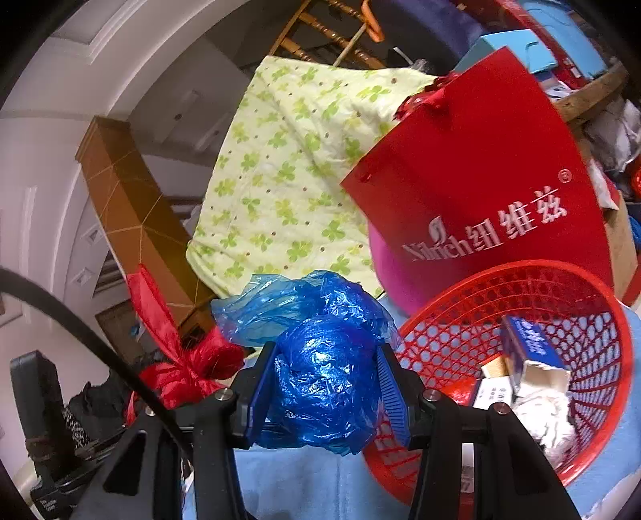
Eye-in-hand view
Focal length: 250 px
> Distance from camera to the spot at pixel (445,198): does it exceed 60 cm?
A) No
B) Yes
A) No
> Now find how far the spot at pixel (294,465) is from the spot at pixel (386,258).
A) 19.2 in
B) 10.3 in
A) 19.2 in
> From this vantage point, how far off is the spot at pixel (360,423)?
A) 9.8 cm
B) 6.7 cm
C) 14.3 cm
A) 9.8 cm
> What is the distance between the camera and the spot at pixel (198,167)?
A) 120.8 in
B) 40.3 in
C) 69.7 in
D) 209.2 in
A) 120.8 in
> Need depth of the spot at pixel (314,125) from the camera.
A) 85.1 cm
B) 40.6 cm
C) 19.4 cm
A) 85.1 cm
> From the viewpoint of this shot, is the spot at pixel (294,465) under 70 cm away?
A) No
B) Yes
B) Yes
